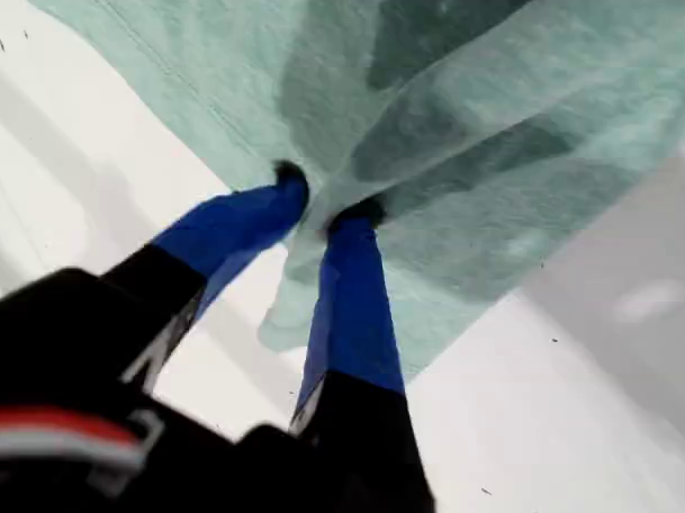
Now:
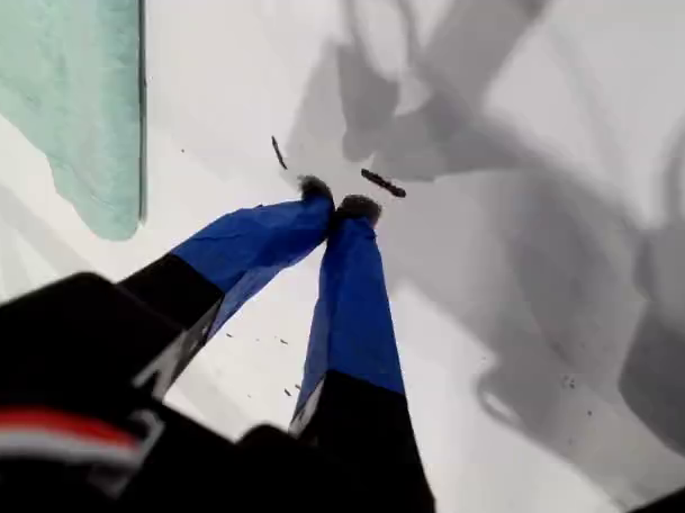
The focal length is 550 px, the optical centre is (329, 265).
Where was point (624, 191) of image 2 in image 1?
out of view
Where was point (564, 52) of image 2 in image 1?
out of view
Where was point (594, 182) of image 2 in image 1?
out of view
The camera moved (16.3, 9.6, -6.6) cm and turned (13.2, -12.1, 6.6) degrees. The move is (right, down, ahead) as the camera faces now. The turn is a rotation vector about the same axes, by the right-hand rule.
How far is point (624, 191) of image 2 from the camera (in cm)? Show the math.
In image 1: out of view, so can't triangulate
Depth ~ 12.8 cm
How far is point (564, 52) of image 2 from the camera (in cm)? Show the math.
In image 1: out of view, so can't triangulate
Depth ~ 12.3 cm
